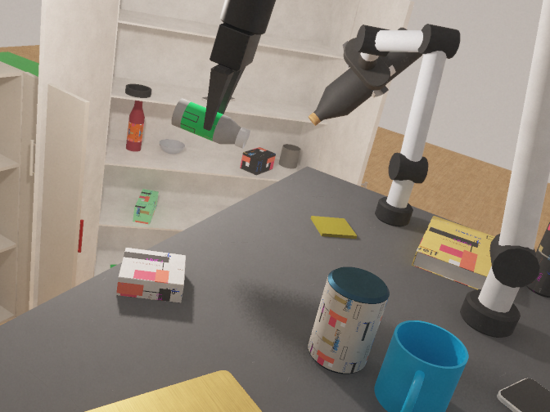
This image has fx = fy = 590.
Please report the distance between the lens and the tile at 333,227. Approximately 106.3 cm.
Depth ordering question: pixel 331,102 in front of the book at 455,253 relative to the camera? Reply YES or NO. NO.
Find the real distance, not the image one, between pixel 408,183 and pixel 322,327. Approximately 50.0 cm.
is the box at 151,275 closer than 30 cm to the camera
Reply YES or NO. NO.
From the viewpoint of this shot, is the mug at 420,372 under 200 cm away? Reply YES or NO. YES.
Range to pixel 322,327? Approximately 69.5 cm.
